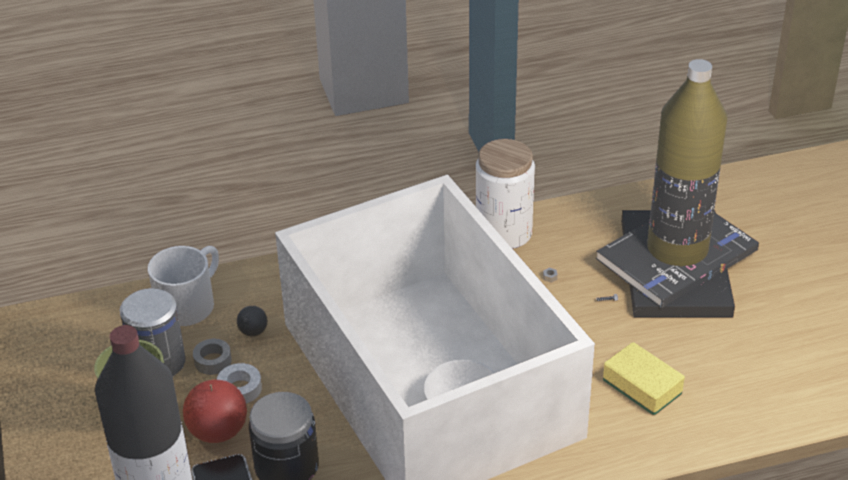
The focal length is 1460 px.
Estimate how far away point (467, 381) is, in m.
1.949
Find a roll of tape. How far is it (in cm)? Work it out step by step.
Position in the image: (210, 349)
Edge pixels: (193, 357), (230, 357)
Size in the image = 230 - 193 = 37 px
Actual size ≈ 5.0 cm
Depth = focal length · actual size / size in the image = 1460 · 5.0 / 37 = 197.3 cm
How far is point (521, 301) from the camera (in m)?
1.902
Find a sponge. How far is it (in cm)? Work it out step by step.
Position in the image: (643, 378)
Edge pixels: (613, 357), (674, 399)
Size in the image = √((674 - 613)² + (399 - 357)²) = 74 px
Actual size ≈ 9.7 cm
Depth = focal length · actual size / size in the image = 1460 · 9.7 / 74 = 191.4 cm
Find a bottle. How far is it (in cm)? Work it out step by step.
Position in the image: (687, 170)
Edge pixels: (656, 158), (720, 167)
Size in the image = √((720 - 656)² + (167 - 158)²) = 65 px
Actual size ≈ 8.6 cm
Depth = focal length · actual size / size in the image = 1460 · 8.6 / 65 = 193.2 cm
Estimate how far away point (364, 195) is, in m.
3.535
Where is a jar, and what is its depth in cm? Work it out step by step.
Position in the image: (283, 438)
Edge pixels: (250, 440), (315, 433)
Size in the image = √((315 - 250)² + (440 - 433)²) = 65 px
Actual size ≈ 7.9 cm
Depth = focal length · actual size / size in the image = 1460 · 7.9 / 65 = 177.4 cm
